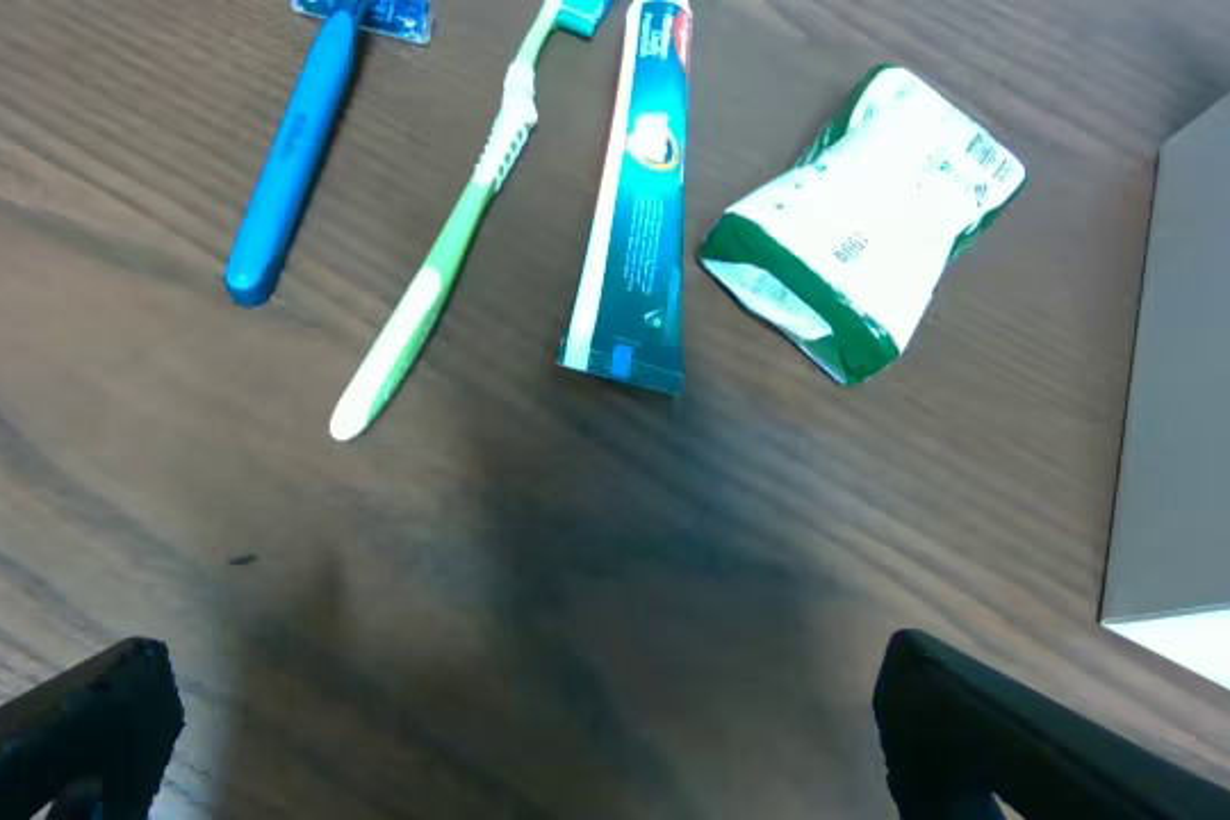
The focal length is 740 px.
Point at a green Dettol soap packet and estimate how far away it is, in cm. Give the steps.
Position in the image: (830, 249)
Edge pixels: (797, 163), (939, 277)
Span in pixels = √((939 - 797)² + (277 - 163)²) = 182 px
Real span ≈ 4.7 cm
Depth = focal length · real span / span in pixels = 740 · 4.7 / 182 = 19.1 cm
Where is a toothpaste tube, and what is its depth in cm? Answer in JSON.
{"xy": [622, 340], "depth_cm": 19.1}
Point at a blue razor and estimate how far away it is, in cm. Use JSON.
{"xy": [292, 174], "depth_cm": 19.4}
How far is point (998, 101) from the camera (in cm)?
25.9
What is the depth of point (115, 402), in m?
0.175
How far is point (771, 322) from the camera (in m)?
0.209
